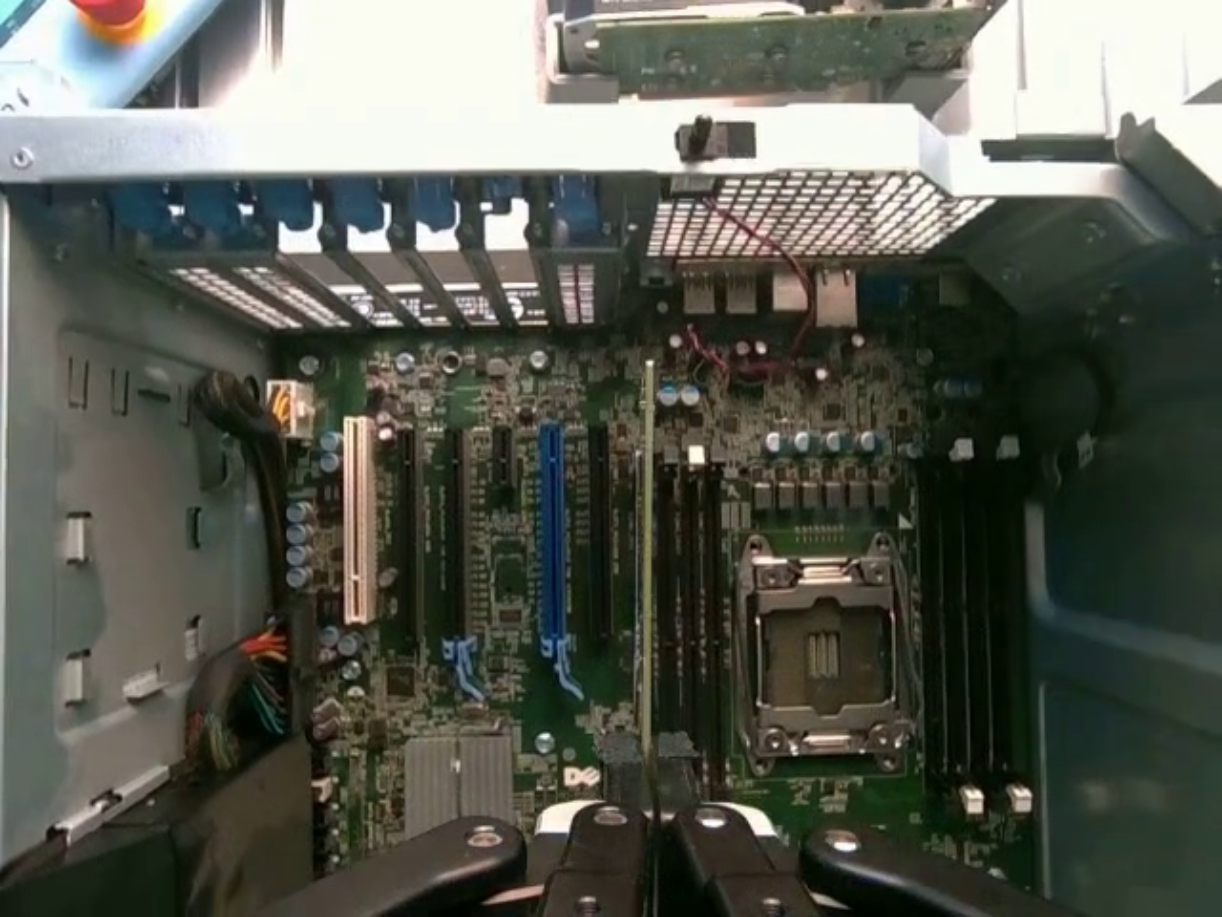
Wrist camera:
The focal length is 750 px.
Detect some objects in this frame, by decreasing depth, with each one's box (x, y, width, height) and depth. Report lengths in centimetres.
green circuit board: [284, 325, 751, 561]; 32.9 cm
green circuit board: [596, 8, 393, 89]; 29.9 cm
metal computer case: [0, 105, 1222, 808]; 21.8 cm

